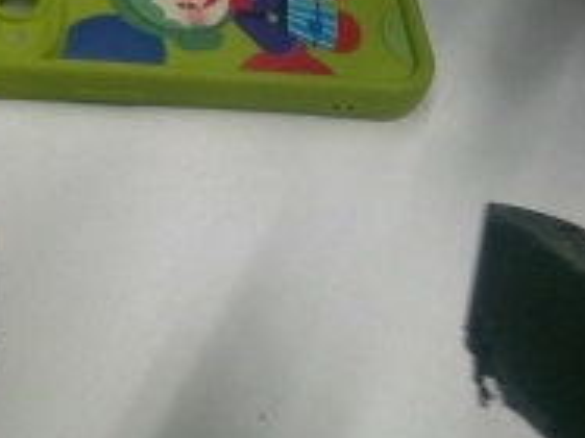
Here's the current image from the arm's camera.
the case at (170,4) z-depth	20.2 centimeters.
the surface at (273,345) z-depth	16.6 centimeters.
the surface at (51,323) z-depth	15.4 centimeters.
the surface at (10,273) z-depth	15.7 centimeters.
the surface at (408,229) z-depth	19.3 centimeters.
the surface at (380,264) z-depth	18.6 centimeters.
